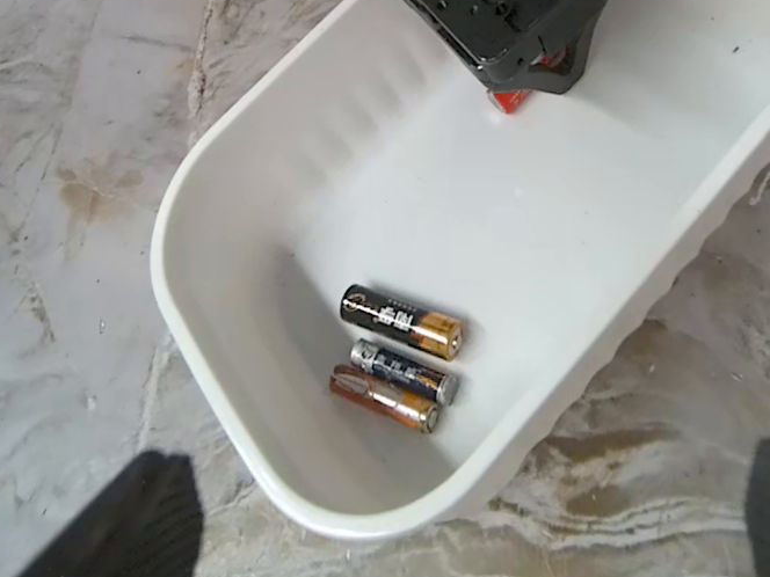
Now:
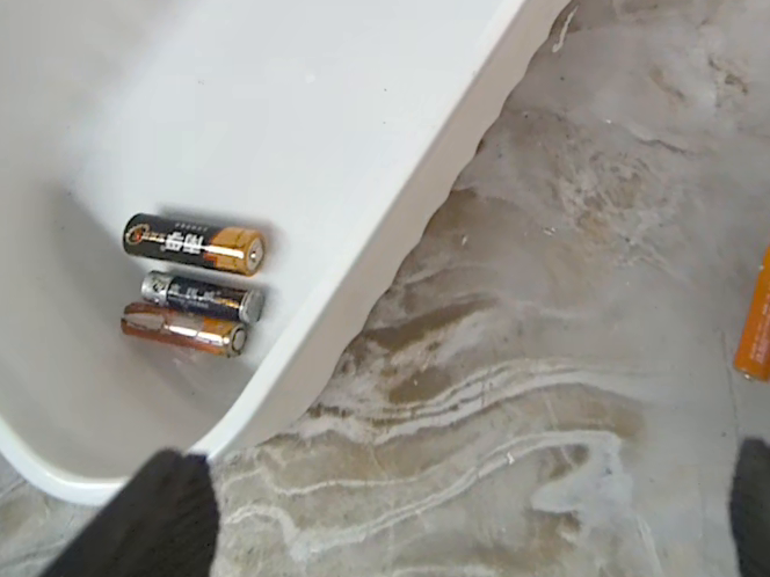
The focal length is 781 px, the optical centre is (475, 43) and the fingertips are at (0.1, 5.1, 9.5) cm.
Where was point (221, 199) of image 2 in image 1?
[427, 286]
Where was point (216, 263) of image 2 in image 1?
[420, 343]
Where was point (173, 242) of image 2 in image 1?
[384, 316]
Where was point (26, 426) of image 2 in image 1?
[274, 460]
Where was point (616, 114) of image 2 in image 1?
out of view
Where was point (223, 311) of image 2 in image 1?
[422, 389]
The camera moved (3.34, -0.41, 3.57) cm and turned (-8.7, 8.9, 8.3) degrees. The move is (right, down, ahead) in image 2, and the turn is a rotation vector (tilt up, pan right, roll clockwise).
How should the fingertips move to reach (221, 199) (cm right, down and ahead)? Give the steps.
Match in image 1: (427, 286)
Lens distortion: small
Without the rotation = (427, 286) rotated by (8.7, -8.9, -8.3) degrees = (334, 177)
Shift in x = 334 - 221 = 113 px
Pixels from centre = 334 - 475 = -141 px
Depth = (focal length * move right - pixels from centre * move ahead) / shift = (781 * 3.34 - (-141) * 3.57) / 113 = (2608.54 - (-503.37)) / 113 = 3111.91 / 113 = 27.5 cm
Right of the camera ~ -9.0 cm
Down from the camera ~ 5.1 cm
From the fingertips = (right, down, depth) - fingertips = (-9.0, 5.1, 27.5) - (0.1, 5.1, 9.5) = (-9.1, 0.0, 18.0) cm
Between the fingers? no
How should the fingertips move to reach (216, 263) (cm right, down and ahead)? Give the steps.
Match in image 1: (420, 343)
Lens distortion: small
Without the rotation = (420, 343) rotated by (8.7, -8.9, -8.3) degrees = (336, 231)
Shift in x = 336 - 216 = 120 px
Pixels from centre = 336 - 475 = -139 px
Depth = (focal length * move right - pixels from centre * move ahead) / shift = (781 * 3.34 - (-139) * 3.57) / 120 = (2608.54 - (-496.23)) / 120 = 3104.77 / 120 = 25.9 cm
Right of the camera ~ -8.6 cm
Down from the camera ~ 6.8 cm
From the fingertips = (right, down, depth) - fingertips = (-8.6, 6.8, 25.9) - (0.1, 5.1, 9.5) = (-8.7, 1.7, 16.4) cm
Between the fingers? no
